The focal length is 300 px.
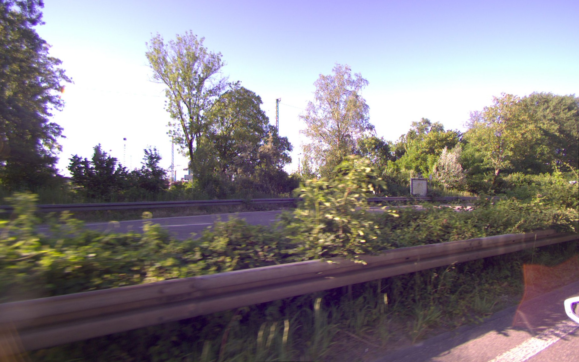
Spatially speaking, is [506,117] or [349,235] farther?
[506,117]

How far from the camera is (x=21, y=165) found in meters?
20.0

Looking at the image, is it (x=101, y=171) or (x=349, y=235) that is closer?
(x=349, y=235)

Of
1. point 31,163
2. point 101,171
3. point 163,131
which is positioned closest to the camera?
point 101,171

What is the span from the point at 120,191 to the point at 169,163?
347 cm

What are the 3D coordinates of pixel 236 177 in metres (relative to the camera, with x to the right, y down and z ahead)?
(-4.21, -0.39, 22.52)

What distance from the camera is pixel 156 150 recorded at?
1806 cm

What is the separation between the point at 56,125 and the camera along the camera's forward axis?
1188 inches

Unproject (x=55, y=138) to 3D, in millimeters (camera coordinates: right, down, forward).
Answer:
(-23222, -4264, 29147)

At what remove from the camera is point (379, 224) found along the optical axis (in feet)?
9.83

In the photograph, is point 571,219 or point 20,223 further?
point 571,219

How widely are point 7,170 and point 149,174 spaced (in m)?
9.56

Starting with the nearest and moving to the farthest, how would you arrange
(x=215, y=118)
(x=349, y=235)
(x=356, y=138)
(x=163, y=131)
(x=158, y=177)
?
1. (x=349, y=235)
2. (x=158, y=177)
3. (x=356, y=138)
4. (x=215, y=118)
5. (x=163, y=131)

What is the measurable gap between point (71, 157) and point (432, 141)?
51.6 metres

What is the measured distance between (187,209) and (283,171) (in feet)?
32.0

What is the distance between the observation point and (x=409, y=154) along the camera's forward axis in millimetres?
49164

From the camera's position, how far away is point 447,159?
34327mm

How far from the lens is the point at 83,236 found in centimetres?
940

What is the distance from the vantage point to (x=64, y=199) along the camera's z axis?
1428cm

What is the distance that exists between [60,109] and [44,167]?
48.8ft

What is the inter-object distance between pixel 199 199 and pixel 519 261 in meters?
15.2

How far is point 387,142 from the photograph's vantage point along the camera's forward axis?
61067 mm

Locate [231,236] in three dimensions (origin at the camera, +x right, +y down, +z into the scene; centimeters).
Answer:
(-200, 168, 982)
